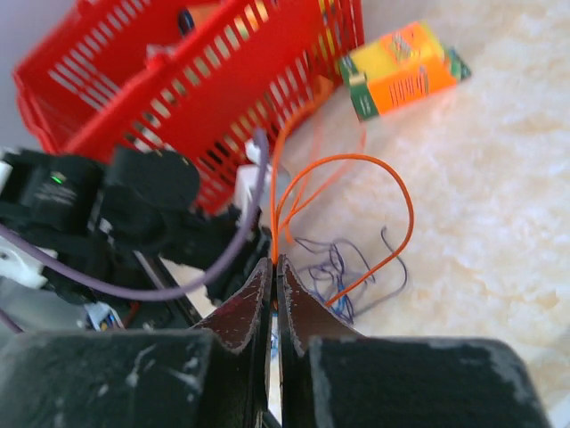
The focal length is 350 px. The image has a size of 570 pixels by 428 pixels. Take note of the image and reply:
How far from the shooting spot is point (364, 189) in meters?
0.462

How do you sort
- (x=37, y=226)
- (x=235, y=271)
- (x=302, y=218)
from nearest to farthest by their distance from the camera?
(x=37, y=226)
(x=235, y=271)
(x=302, y=218)

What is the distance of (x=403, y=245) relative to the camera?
16.00 inches

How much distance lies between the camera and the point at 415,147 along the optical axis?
458mm

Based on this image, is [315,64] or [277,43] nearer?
[277,43]

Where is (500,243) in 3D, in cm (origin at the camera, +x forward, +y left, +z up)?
(36.6, -22.9, -2.8)

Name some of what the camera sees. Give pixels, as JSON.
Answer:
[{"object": "orange cable", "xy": [396, 176]}]

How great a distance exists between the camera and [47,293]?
63.5cm

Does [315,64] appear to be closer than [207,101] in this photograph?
No

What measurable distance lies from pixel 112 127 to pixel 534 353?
0.454 m

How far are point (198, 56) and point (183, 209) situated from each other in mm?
186

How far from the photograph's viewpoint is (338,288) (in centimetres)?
41.6

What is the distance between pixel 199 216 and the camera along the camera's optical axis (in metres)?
0.338

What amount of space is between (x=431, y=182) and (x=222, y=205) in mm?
302

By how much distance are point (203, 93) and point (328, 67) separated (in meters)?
0.207

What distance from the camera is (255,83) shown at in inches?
17.26

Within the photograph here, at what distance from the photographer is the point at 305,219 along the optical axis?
47.9cm

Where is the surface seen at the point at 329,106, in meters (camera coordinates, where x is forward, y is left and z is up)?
(0.552, -0.071, 0.175)
